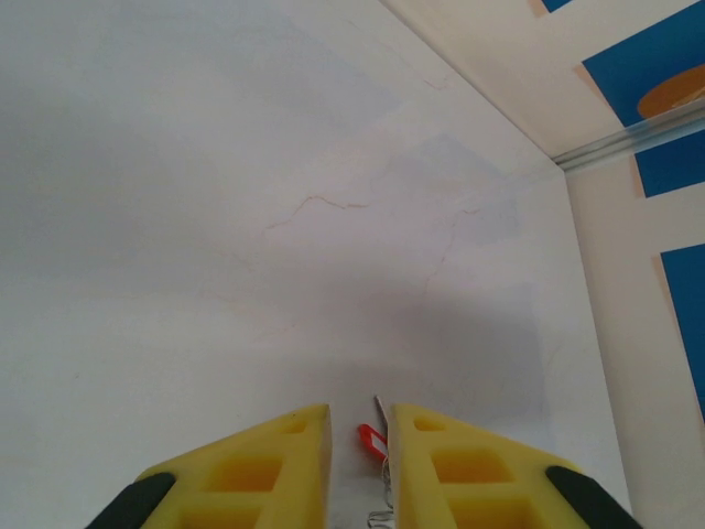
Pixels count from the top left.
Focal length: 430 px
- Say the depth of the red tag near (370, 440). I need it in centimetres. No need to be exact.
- About 32 cm
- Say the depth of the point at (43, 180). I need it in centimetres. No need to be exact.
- About 21 cm
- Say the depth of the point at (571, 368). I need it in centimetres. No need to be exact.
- About 67 cm
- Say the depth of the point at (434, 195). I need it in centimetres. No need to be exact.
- About 49 cm
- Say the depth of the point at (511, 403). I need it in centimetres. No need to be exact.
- About 51 cm
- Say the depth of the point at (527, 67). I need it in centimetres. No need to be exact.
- About 68 cm
